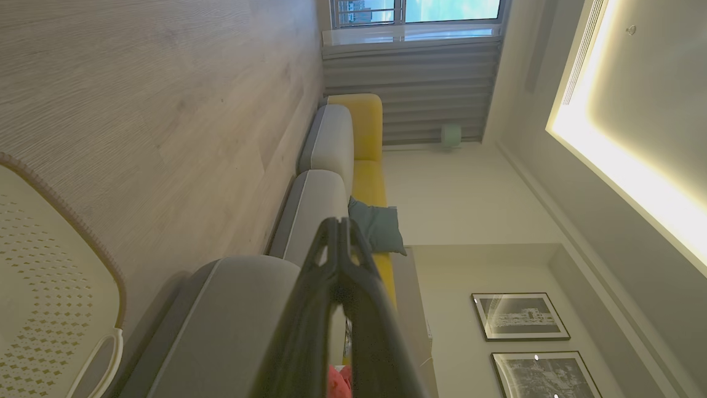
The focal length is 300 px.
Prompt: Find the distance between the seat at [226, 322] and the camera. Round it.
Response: Somewhere near 60 cm.

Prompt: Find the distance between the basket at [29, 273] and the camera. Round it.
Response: Somewhere near 37 cm.

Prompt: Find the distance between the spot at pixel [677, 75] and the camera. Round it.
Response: Somewhere near 208 cm.

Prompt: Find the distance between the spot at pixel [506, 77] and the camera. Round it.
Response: Somewhere near 371 cm.

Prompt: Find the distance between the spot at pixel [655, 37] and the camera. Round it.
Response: Somewhere near 222 cm.

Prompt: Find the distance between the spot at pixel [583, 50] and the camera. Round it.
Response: Somewhere near 277 cm.

